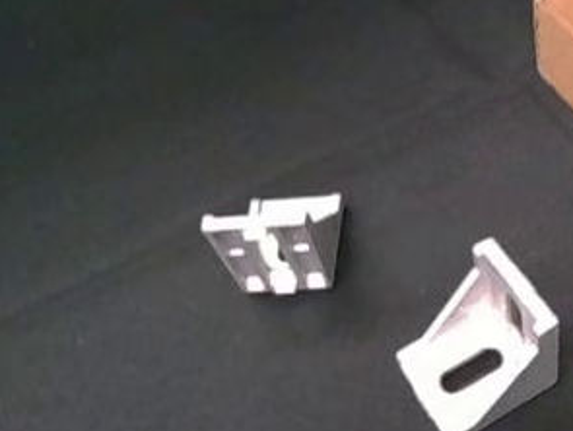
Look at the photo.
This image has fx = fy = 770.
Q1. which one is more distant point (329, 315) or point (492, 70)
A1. point (492, 70)

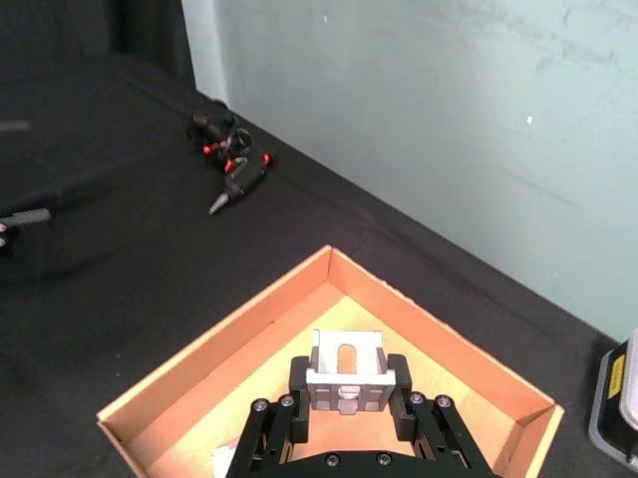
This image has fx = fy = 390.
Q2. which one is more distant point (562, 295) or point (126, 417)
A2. point (562, 295)

